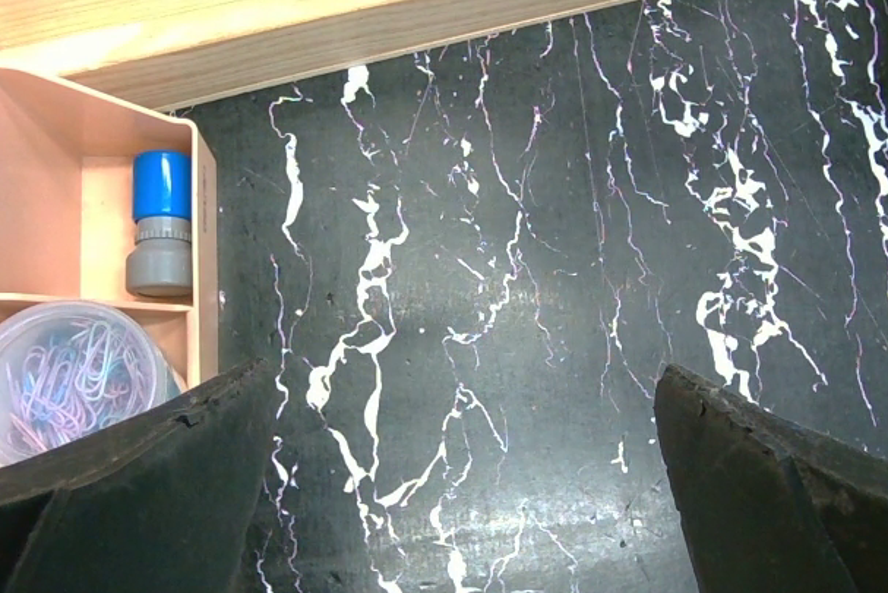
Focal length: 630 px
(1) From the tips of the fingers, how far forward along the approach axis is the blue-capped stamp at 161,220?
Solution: 4.8 in
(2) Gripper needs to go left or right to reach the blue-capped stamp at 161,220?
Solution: Left
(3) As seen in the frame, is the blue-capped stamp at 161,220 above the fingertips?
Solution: Yes
